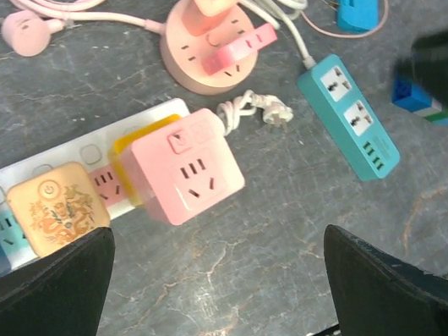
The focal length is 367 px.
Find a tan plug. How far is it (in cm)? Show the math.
Pixel: (57, 207)
Edges: (20, 225), (95, 189)
Span in the image = sqrt((95 - 20)^2 + (225 - 189)^2) = 83 px
Actual span ≈ 5.5 cm
Depth = focal length * actual span / span in the image = 367 * 5.5 / 83 = 24.3 cm
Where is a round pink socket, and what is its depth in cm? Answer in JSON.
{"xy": [196, 62], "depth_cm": 36.6}
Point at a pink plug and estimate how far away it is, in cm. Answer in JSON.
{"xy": [183, 176], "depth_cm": 23.2}
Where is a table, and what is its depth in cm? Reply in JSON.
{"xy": [298, 241], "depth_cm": 43.1}
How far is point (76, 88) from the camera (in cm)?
35.1
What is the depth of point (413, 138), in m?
0.509
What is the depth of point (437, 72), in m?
0.281
